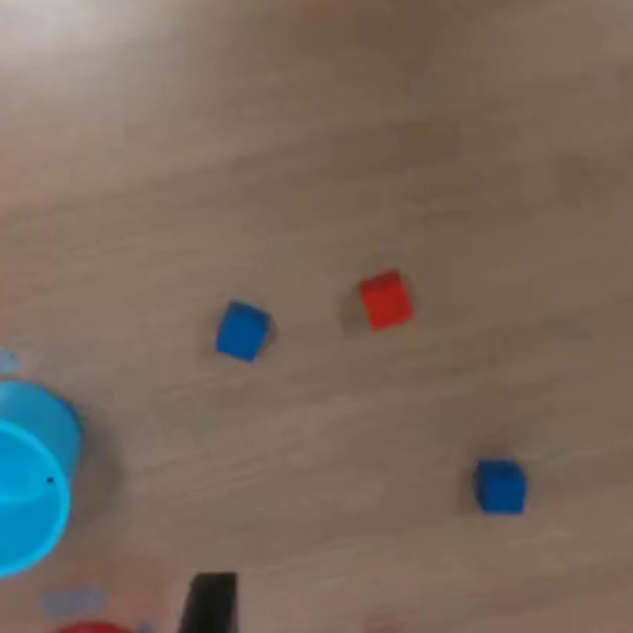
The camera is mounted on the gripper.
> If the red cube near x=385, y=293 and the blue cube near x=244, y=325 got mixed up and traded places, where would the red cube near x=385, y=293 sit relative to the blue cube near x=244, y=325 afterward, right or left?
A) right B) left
B) left
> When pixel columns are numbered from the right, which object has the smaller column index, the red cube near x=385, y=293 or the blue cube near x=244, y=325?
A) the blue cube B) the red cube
B) the red cube
